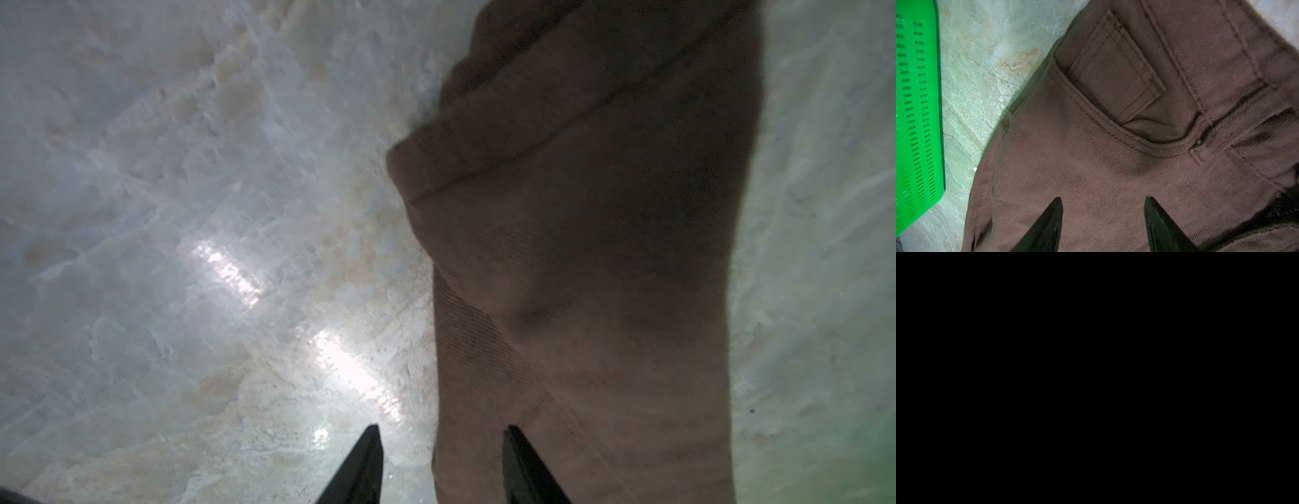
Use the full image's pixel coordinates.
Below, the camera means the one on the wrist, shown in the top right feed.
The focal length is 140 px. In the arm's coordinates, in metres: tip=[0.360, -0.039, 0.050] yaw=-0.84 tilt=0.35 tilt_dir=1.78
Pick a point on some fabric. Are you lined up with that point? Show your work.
Fabric: at (1092, 153)
Where the gripper would land: (1113, 171)
Gap right in the picture ≈ -0.020 m
Gap up in the picture ≈ 0.015 m
Picture right, in the arm's axes = (cos(yaw), sin(yaw)) = (cos(-0.84), sin(-0.84)) = (0.667, -0.745)
Picture up, in the arm's axes = (-sin(yaw), cos(yaw)) = (0.745, 0.667)
Move = gap right × picture right + gap up × picture up = -0.020 × (0.667, -0.745) + 0.015 × (0.745, 0.667) = (-0.002, 0.025) m
New position = tip + move = (0.360, -0.039) + (-0.002, 0.025) = (0.358, -0.014) m
Distance to move = √((-0.002)² + 0.025²) = 0.025 m
Lined up (within 0.02 m)? 0.025 ≥ 0.02, so no
